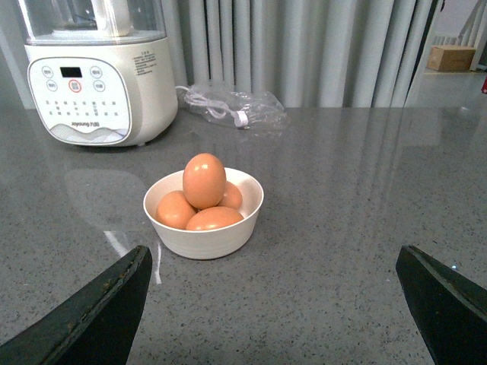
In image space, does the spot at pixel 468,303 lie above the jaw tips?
No.
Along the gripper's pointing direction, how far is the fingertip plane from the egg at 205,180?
~170 millimeters.
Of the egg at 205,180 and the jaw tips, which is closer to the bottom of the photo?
The jaw tips.
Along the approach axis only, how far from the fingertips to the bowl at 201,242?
~127 millimeters.
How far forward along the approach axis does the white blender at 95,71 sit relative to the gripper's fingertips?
~370 millimeters.
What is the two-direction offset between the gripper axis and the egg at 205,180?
45 millimeters to the left, 67 millimeters down.
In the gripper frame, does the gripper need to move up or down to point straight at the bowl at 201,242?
Down.
